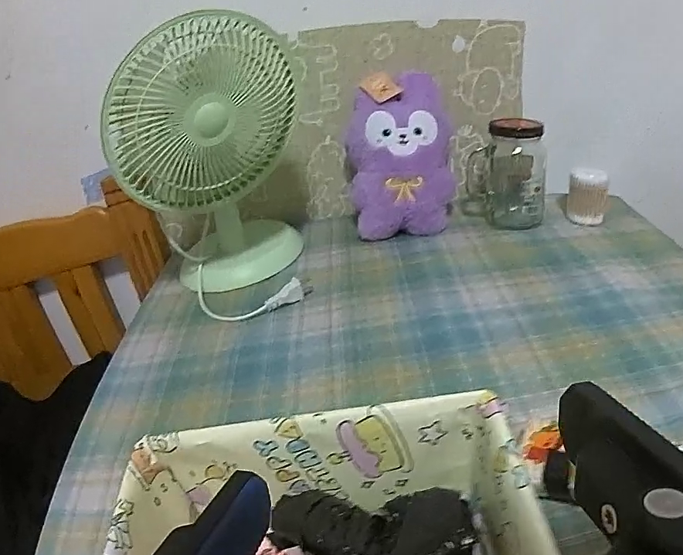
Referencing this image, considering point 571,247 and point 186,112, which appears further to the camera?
point 571,247

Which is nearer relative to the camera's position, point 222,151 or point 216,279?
point 222,151

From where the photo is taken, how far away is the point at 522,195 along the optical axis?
57.8cm

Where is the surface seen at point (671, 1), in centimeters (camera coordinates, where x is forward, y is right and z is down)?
(53.0, 47.6, -47.2)

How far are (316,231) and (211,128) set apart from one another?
272 millimetres

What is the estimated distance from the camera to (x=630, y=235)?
1.828 ft

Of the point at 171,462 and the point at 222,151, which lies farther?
the point at 222,151

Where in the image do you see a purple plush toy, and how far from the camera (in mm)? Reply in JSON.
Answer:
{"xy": [402, 158], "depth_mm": 586}

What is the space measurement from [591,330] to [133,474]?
395mm

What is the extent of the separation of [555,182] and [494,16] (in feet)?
0.935

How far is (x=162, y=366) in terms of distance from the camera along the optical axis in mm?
466

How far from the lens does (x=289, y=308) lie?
51.8cm

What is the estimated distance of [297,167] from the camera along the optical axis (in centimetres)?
69.3

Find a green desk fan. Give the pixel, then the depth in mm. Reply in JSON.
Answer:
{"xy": [205, 142], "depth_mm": 454}

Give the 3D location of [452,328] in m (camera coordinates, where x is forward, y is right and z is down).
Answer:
(0.437, 0.104, 0.047)

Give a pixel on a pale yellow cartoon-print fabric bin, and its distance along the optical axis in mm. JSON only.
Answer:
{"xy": [375, 432], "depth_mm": 229}

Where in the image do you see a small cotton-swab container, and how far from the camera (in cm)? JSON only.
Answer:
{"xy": [588, 196], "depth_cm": 58.0}

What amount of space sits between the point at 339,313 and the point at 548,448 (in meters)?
0.273

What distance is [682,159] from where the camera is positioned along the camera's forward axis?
0.661m

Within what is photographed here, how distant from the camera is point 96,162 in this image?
2.183 ft

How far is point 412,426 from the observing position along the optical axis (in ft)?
0.746

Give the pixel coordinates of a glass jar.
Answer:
[516,173]
